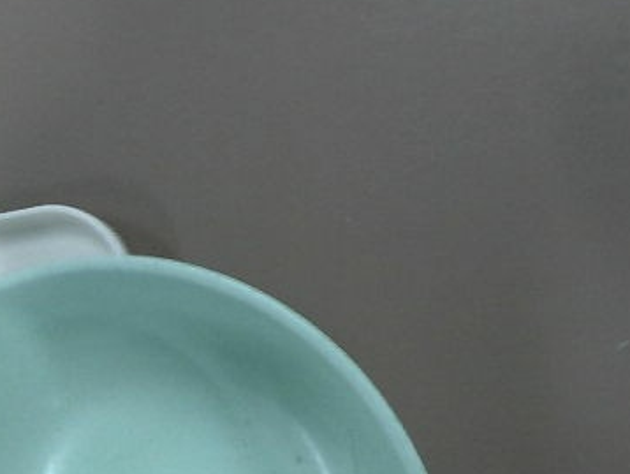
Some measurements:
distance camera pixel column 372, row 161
approx. 314 mm
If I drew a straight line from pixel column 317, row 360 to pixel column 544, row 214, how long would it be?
approx. 117 mm
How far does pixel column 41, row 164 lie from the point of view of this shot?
approx. 351 mm
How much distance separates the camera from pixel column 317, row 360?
approx. 229 mm
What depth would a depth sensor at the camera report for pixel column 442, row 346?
approx. 309 mm
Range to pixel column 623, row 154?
approx. 289 mm
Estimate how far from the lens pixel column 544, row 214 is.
approx. 298 mm
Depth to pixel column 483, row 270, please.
approx. 304 mm
